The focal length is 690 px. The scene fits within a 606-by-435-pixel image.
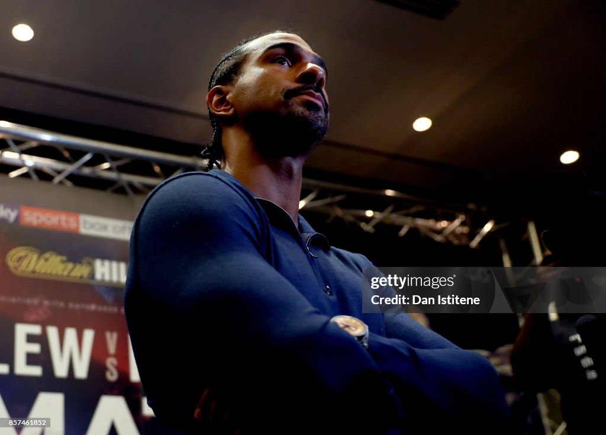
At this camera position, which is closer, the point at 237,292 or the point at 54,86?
the point at 237,292

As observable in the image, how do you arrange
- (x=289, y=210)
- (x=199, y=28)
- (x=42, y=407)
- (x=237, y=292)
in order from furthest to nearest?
(x=199, y=28)
(x=42, y=407)
(x=289, y=210)
(x=237, y=292)

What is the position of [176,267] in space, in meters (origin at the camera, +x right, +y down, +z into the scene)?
(-0.17, 0.07, 0.90)

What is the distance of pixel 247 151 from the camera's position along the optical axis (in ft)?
4.44

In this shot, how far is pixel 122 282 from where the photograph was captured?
14.1ft

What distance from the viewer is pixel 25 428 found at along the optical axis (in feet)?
11.5

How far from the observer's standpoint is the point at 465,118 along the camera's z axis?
17.7ft

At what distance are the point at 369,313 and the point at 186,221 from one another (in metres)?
0.40

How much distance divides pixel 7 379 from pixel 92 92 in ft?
6.84

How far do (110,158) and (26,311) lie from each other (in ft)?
4.49

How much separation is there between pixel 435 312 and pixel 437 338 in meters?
4.26

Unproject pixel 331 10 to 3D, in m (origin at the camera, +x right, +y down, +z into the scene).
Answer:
(0.18, -1.29, 4.32)

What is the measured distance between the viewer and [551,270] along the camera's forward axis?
107 inches

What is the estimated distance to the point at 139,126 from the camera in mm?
5250

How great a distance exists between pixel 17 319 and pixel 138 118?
1.89 m

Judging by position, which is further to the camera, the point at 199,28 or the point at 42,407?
the point at 199,28

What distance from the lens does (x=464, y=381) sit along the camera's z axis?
1005 millimetres

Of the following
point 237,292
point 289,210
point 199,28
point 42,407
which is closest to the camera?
point 237,292

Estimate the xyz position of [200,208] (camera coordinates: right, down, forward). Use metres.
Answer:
(-0.14, -0.01, 0.95)

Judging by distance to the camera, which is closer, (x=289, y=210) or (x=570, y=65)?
(x=289, y=210)

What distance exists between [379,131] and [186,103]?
154 cm

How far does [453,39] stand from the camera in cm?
464

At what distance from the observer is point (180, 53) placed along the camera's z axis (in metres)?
4.52
